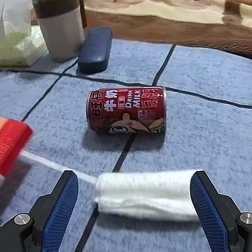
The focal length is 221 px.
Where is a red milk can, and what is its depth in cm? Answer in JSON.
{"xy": [126, 111], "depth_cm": 23.0}
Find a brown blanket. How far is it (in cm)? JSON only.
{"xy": [244, 13], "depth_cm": 66.0}
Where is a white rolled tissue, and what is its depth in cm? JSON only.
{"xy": [144, 198], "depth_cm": 18.0}
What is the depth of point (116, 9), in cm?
72.2
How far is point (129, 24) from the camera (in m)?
0.607
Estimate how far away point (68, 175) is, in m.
0.107
